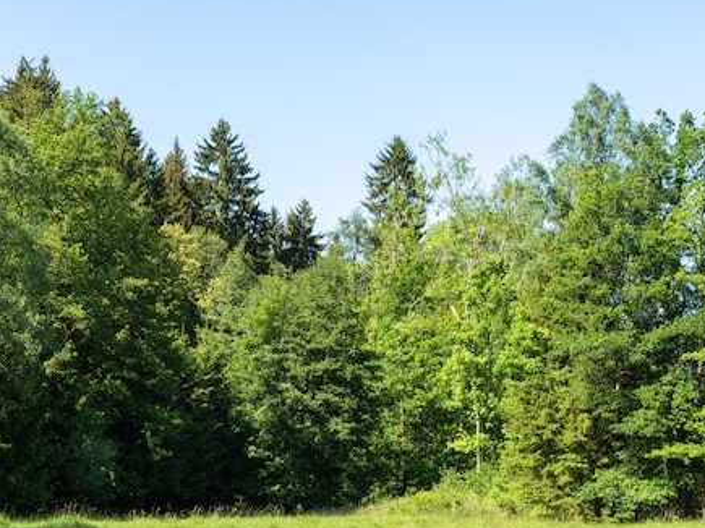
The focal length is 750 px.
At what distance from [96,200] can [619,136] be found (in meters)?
30.4

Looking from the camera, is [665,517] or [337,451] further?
[337,451]

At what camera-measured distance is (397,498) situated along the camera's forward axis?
1620 inches

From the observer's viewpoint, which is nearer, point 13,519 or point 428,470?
point 13,519

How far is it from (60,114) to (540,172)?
95.7 feet

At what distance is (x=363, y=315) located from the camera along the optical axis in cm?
5059

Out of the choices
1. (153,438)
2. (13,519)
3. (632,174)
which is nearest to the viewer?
(13,519)

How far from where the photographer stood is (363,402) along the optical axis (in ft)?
142

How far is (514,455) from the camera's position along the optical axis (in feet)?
111

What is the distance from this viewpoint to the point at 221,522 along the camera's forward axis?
1133 inches

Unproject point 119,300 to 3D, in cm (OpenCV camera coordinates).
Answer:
(-1233, 193, 3988)

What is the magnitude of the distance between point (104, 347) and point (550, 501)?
23.7 metres

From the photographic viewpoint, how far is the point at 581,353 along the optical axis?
106 ft

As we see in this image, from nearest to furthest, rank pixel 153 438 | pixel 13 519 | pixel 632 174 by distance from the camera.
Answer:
pixel 13 519, pixel 632 174, pixel 153 438

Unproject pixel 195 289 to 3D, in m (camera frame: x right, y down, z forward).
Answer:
(-13.42, 2.15, 64.27)

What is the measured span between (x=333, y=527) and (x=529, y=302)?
1601 centimetres

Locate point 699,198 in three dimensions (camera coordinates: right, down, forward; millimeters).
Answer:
(14621, -2765, 30991)

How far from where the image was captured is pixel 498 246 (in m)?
50.5

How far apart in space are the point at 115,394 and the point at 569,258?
78.1 ft

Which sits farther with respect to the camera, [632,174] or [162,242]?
[162,242]

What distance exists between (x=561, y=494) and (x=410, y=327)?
16.2 m

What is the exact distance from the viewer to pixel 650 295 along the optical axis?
30.8 metres

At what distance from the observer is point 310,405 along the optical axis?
41.6 metres
